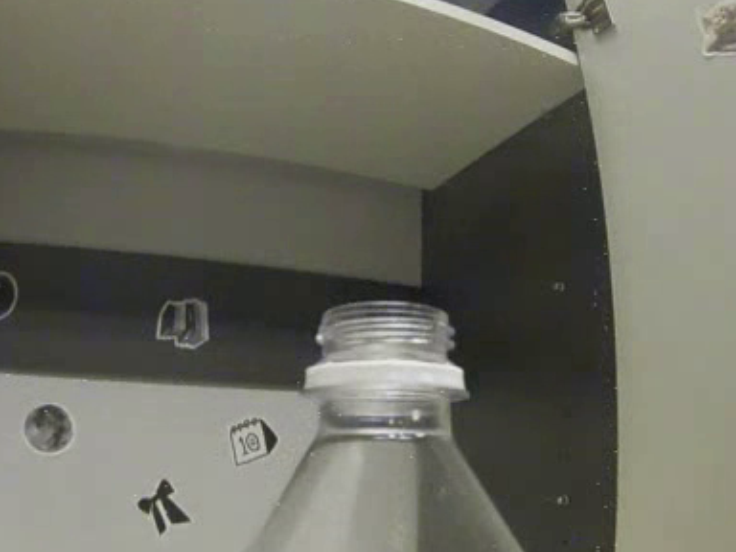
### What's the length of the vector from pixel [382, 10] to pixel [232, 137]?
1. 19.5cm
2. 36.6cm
1. 19.5cm

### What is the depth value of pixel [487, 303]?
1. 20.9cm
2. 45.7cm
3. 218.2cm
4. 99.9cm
2. 45.7cm

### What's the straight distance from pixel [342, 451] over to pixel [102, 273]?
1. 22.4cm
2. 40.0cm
2. 40.0cm

